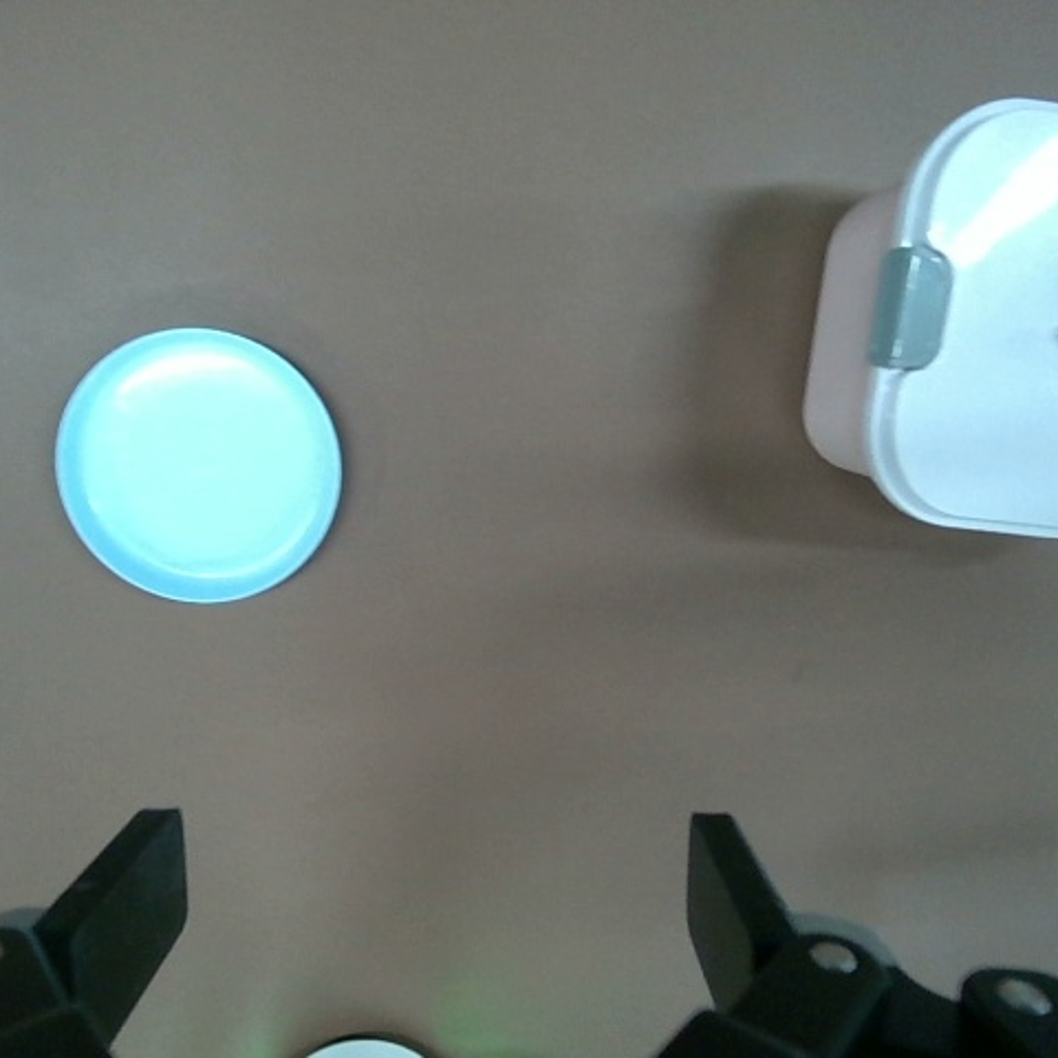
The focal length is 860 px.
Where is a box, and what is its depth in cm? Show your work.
Pixel: (1034, 329)
Endpoints: (995, 102), (995, 532)
Size in pixels = 532 - 102 = 430 px
Actual size ≈ 23.8 cm
Depth = focal length × actual size / size in pixels = 860 × 23.8 / 430 = 47.6 cm
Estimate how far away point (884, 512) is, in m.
0.656
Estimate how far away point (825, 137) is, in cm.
59.9
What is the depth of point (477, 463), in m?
0.613
